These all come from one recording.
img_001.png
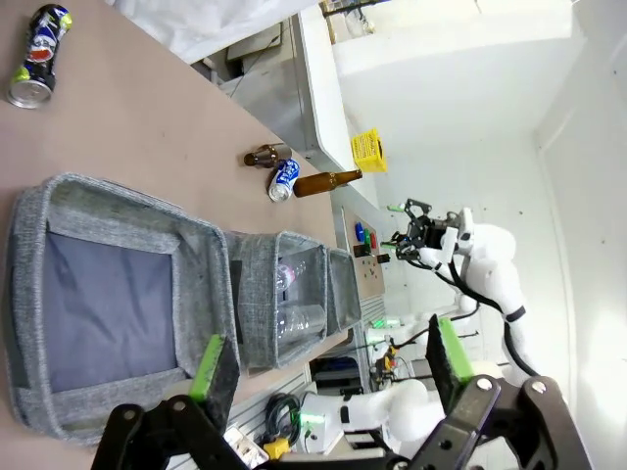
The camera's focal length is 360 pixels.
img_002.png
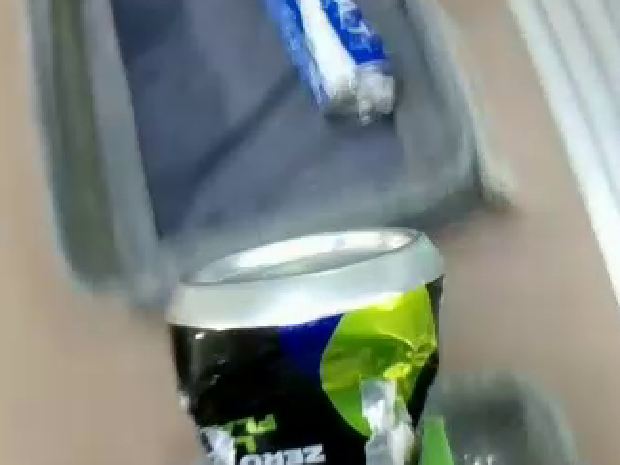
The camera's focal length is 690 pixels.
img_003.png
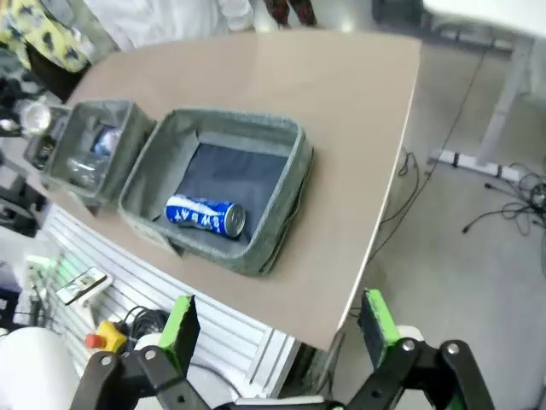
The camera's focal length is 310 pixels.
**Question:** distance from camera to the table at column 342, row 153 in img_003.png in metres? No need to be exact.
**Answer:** 0.47 m

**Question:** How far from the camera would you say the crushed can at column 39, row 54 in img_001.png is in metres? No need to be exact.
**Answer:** 0.23 m

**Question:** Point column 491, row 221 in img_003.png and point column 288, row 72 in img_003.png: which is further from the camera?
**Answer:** point column 491, row 221 in img_003.png

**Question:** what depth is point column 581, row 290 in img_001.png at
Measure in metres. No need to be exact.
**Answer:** 2.57 m

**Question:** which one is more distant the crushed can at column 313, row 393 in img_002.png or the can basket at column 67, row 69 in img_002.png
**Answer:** the can basket

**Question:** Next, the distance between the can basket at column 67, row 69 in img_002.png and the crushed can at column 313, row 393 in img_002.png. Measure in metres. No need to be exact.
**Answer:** 0.37 m

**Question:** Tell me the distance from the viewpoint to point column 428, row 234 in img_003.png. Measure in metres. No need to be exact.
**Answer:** 1.18 m

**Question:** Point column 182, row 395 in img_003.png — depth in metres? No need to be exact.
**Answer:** 0.08 m

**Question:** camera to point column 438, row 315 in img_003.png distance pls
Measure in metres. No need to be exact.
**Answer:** 1.05 m

